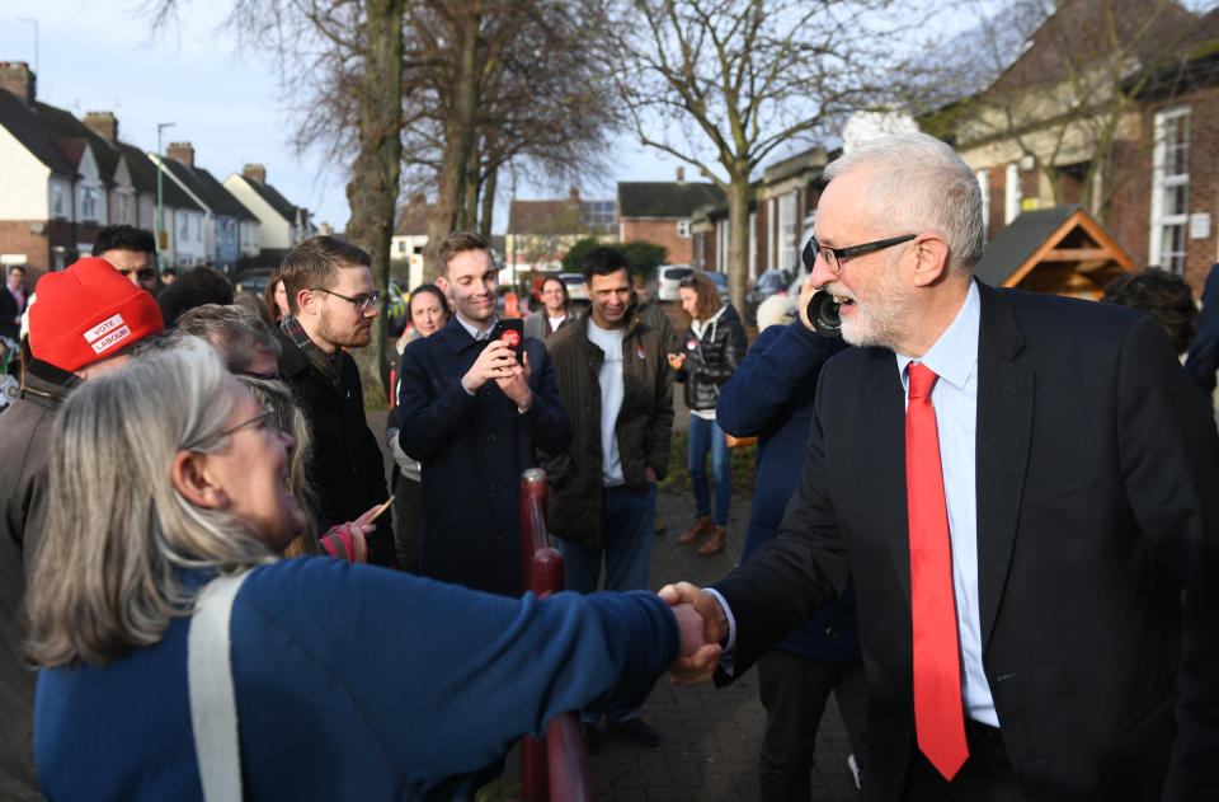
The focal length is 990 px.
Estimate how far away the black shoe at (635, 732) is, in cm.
492.6
